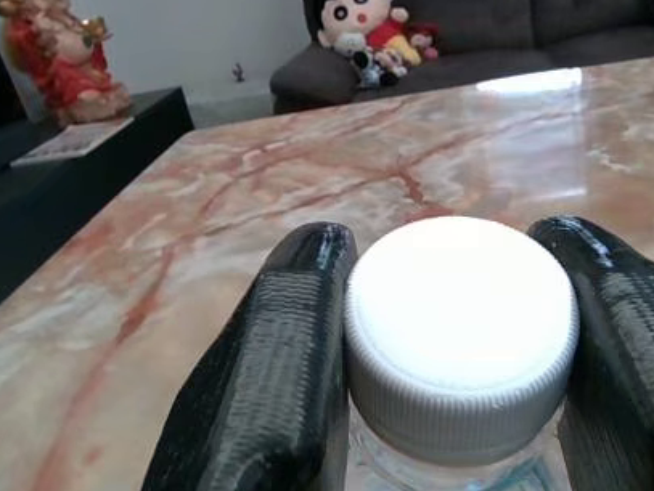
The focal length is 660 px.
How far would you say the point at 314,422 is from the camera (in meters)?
0.061

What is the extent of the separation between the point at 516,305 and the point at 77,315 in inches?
20.20

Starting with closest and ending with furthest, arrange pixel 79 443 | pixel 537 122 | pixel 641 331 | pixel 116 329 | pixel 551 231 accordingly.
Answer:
pixel 641 331
pixel 551 231
pixel 79 443
pixel 116 329
pixel 537 122

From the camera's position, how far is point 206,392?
6.6 centimetres

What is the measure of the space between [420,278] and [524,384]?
0.061 ft

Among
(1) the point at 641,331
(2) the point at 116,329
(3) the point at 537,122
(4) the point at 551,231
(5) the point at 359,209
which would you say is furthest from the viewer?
(3) the point at 537,122

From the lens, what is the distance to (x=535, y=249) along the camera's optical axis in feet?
0.271

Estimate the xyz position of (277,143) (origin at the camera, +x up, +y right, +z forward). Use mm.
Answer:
(131, -63, 833)

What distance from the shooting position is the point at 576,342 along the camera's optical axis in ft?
0.243

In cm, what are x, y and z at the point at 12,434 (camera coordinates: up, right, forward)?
(-11.2, -18.8, 42.1)

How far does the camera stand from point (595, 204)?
19.64 inches

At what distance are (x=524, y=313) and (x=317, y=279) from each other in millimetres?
25

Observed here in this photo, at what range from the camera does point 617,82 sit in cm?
75.4

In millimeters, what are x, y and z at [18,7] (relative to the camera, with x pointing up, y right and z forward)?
(655, -840, 1818)

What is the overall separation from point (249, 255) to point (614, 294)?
19.56 inches

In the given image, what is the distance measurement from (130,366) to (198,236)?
7.37 inches

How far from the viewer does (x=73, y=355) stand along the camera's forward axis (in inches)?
19.15

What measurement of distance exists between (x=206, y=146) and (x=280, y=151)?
14.5 centimetres

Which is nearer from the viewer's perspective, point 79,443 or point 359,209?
point 79,443

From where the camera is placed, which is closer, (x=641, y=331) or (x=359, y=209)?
(x=641, y=331)

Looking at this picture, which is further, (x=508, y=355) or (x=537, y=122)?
(x=537, y=122)

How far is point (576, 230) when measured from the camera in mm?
88

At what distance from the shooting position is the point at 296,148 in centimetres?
79.7
